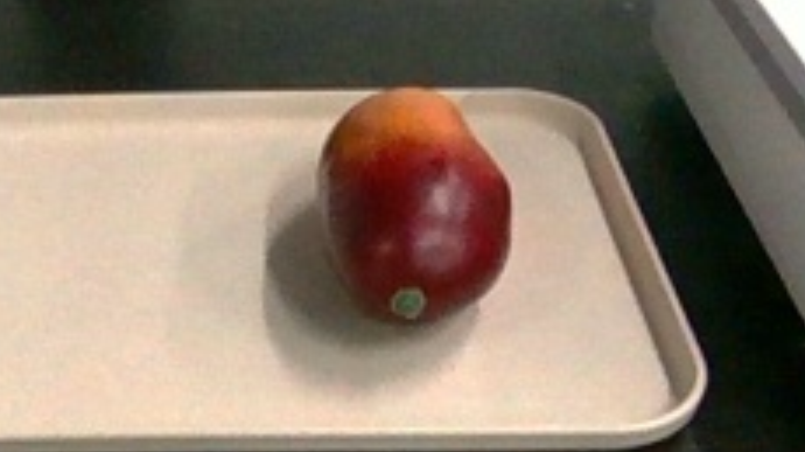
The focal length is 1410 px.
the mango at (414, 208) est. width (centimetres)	6
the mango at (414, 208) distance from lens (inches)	18
